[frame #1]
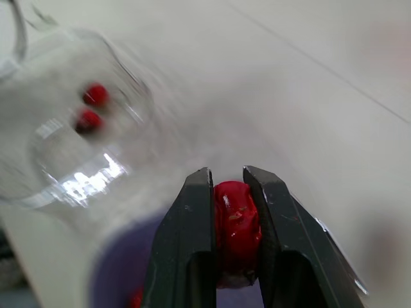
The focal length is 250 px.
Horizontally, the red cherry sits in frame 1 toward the left.
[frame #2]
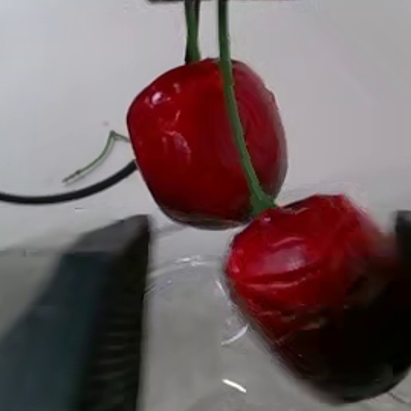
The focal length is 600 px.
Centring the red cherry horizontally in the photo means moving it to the left.
